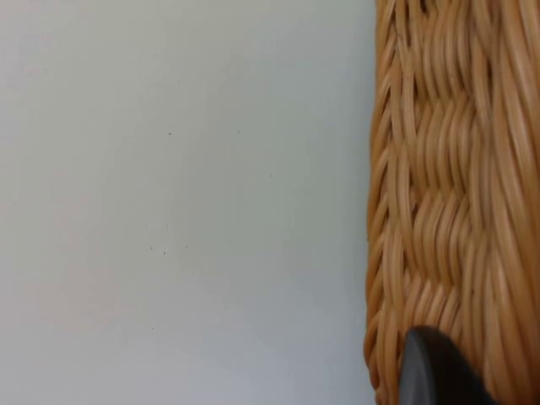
Could you figure out which of the surface at (499, 336) and the surface at (167, 134) is farther away?
1. the surface at (167, 134)
2. the surface at (499, 336)
Answer: 1
Of the two, the surface at (444, 255) and the surface at (53, 208), which is closest to the camera?
1. the surface at (444, 255)
2. the surface at (53, 208)
Answer: 1
The surface at (35, 319) is less than 9.5 centimetres from camera, true?
1. No
2. Yes
Answer: 1
What's the camera's distance to the surface at (522, 205)?
1. 6.8 centimetres
2. 10.5 centimetres
Answer: 2
How far is the surface at (139, 328) from me, looking through this camera?
1. 53.7 centimetres
2. 11.9 centimetres
3. 25.3 centimetres
4. 114.1 centimetres
Answer: 3
Any idea how far the surface at (139, 328) is from the surface at (53, 208)?
1. 12.7 centimetres
2. 23.1 centimetres
3. 7.0 centimetres
Answer: 3
